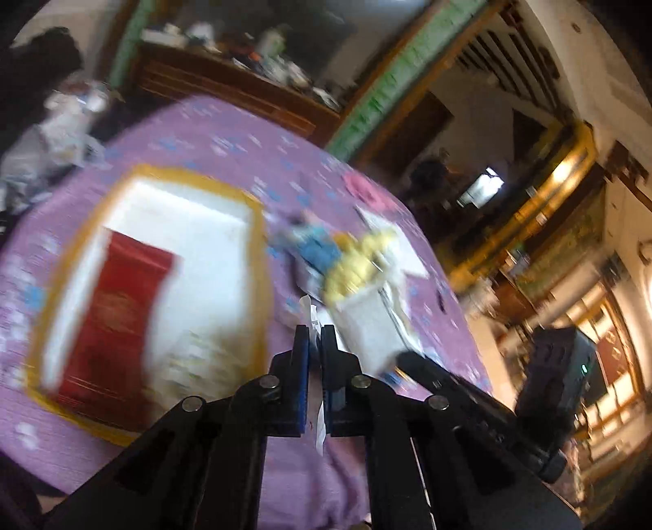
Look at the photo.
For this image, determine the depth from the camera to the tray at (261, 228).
29.2 cm

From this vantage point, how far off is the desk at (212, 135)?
45.1 cm

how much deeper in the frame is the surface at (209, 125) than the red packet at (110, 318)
32.5 cm

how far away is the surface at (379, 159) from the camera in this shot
432.8 cm

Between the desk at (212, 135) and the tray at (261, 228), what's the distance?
32.3 cm

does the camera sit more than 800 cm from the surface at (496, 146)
no

